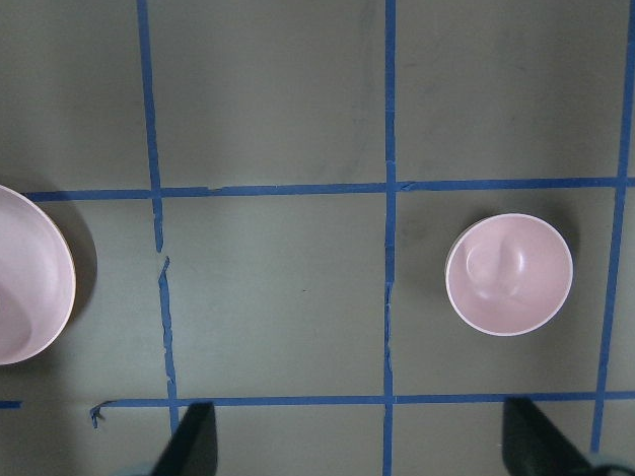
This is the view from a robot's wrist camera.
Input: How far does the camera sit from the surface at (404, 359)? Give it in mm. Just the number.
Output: 520
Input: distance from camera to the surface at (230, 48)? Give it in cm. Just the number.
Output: 46.7
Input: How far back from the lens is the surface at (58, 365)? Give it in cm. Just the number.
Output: 52.9
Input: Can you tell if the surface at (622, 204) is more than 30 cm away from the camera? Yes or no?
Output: Yes
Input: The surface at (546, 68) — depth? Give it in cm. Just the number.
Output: 46.3
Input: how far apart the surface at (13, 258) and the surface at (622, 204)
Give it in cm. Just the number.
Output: 64.4
